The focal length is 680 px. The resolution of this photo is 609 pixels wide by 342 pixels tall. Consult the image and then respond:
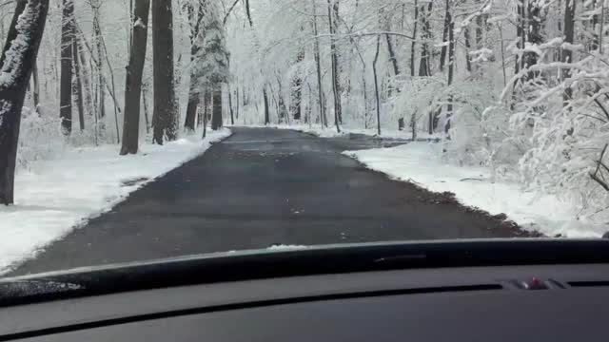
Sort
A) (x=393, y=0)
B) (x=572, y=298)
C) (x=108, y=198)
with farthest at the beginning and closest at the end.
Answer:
(x=393, y=0) → (x=108, y=198) → (x=572, y=298)

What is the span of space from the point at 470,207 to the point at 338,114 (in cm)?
4249

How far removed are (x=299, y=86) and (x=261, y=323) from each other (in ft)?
217

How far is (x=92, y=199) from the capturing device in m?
12.3

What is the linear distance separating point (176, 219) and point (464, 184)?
7.01 metres

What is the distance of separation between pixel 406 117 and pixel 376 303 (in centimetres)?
2074

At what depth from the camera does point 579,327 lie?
2.20m

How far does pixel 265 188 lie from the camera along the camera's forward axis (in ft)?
46.8

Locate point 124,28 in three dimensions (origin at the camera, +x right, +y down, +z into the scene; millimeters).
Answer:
(-10760, -8489, 40750)

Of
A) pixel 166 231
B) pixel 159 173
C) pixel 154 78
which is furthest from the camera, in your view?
pixel 154 78

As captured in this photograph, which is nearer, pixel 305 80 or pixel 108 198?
pixel 108 198

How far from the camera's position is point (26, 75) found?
11586mm

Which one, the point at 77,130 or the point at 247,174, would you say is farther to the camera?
the point at 77,130

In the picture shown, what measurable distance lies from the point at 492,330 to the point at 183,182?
13.6 meters

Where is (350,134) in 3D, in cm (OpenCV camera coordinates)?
(308, -244, 4553)

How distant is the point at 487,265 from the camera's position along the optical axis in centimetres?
331

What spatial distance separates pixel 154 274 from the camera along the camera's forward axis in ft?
9.67

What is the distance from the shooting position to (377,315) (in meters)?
2.37

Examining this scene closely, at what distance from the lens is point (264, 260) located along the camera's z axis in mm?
3182

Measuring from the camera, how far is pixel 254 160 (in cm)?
2267

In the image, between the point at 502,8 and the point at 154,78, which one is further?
the point at 154,78

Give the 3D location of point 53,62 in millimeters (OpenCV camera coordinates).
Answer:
(-16809, -7304, 45781)

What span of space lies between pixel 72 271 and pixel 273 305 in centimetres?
99
